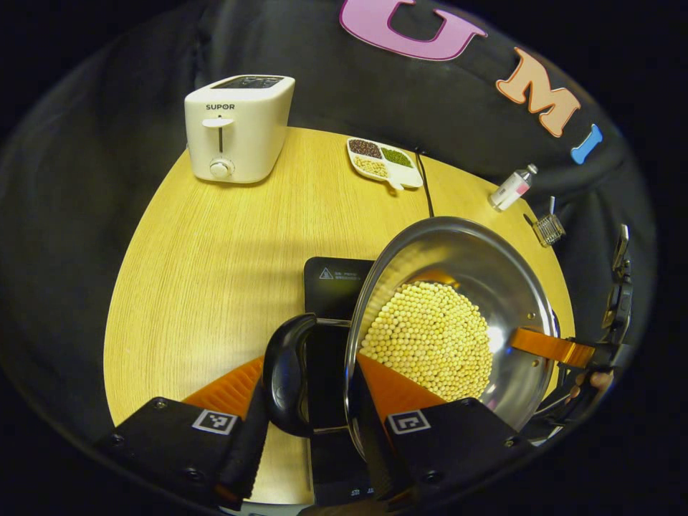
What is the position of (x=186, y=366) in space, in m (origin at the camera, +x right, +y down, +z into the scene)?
(-0.147, 0.120, 0.159)

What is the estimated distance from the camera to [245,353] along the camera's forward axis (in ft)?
0.619

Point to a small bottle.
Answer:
[512, 188]

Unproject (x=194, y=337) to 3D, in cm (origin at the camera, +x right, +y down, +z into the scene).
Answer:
(-14.4, 9.0, 17.8)

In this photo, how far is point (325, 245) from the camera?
0.289 m

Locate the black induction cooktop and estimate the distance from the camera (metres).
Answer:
(336,281), 0.213 metres

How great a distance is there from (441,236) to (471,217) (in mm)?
346

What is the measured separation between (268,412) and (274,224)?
0.246 m

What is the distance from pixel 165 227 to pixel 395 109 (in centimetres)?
54.4

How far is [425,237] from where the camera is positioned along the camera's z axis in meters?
0.179

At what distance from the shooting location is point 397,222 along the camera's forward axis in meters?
0.358

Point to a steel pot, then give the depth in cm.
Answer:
[464,251], 21.1 cm

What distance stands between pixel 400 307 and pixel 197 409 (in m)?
0.191

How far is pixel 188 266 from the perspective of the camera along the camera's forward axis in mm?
214

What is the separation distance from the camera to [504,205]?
513 millimetres

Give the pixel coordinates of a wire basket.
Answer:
(548, 228)

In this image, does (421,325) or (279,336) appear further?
(421,325)

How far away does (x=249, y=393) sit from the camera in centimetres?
8.6

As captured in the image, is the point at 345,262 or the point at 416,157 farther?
the point at 416,157

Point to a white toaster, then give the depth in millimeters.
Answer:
[238,129], 207 millimeters

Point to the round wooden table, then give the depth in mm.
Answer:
(198,258), 223 mm

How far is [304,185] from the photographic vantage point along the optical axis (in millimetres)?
340

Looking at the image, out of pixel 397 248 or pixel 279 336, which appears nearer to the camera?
pixel 279 336
